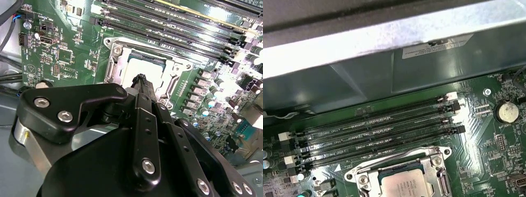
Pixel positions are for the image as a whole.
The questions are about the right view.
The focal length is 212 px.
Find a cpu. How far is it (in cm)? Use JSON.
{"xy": [404, 187], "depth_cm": 19.4}
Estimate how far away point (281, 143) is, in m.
0.179
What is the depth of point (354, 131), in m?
0.197
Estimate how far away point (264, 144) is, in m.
0.193
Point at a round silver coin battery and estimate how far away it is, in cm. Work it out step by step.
Position in the image: (508, 111)
Opposite edges: (496, 112), (518, 112)
Span in the image = 518 - 496 = 22 px
Actual span ~ 2.1 cm
Depth = focal length * actual span / span in the image = 212 * 2.1 / 22 = 20.2 cm
